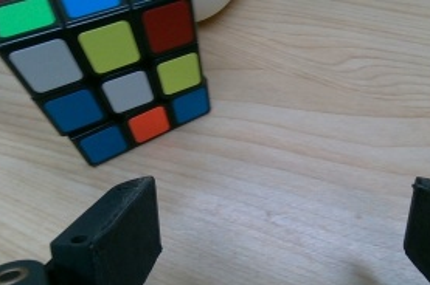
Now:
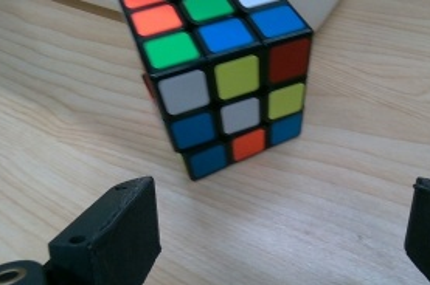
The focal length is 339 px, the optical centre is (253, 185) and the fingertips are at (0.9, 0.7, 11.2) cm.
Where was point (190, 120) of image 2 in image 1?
[66, 98]
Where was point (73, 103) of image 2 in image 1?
out of view
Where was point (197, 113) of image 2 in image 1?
[74, 90]
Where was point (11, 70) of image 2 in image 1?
out of view
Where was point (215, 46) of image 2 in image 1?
[76, 11]
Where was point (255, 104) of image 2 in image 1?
[142, 78]
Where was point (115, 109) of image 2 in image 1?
[9, 93]
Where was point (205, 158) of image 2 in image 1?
[100, 141]
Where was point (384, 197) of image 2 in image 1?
[295, 171]
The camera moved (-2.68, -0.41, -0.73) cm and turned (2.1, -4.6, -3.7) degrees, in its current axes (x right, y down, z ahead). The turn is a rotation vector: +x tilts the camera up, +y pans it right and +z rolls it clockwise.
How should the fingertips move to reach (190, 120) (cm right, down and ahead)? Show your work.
Same point in image 1: (66, 98)
Lens distortion: small
Corrected for the turn = (66, 98) rotated by (-2.1, 4.6, 3.7) degrees = (107, 104)
Disparity in x = 107 - 190 = -83 px
Pixels from centre = 107 - 253 = -146 px
Depth = (focal length * move right - pixels from centre * move ahead) / disparity = (339 * (-2.68) - (-146) * (-0.73)) / (-83) = (-908.52 - 106.58) / (-83) = -1015.1 / (-83) = 12.2 cm
Right of the camera = (x - centre x) * depth / focal length = (190 - 253) * 12.2 / 339 = -2.3 cm
Down from the camera = (y - centre y) * depth / focal length = (120 - 185) * 12.2 / 339 = -2.3 cm
From the fingertips = (right, down, depth) - fingertips = (-2.3, -2.3, 12.2) - (0.9, 0.7, 11.2) = (-3.2, -3.0, 1.0) cm
Is that point where the fingertips would close? no
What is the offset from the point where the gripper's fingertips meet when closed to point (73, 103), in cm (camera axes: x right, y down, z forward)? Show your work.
Same point in image 1: out of view, so can't triangulate
Depth ~ 17.6 cm
Right of the camera = (x - centre x) * depth / focal length = (73 - 253) * 17.6 / 339 = -9.3 cm
Down from the camera = (y - centre y) * depth / focal length = (103 - 185) * 17.6 / 339 = -4.3 cm
From the fingertips = (right, down, depth) - fingertips = (-9.3, -4.3, 17.6) - (0.9, 0.7, 11.2) = (-10.2, -5.0, 6.4) cm
Is that point where the fingertips would close? no
